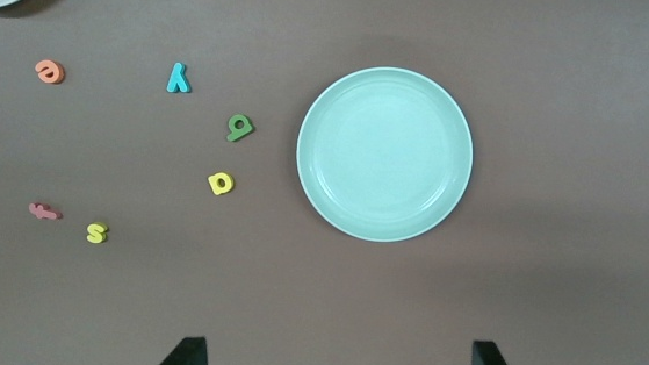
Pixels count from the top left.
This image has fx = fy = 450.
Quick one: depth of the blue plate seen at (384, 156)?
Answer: 52.9 cm.
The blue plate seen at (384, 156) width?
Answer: 19.8 cm.
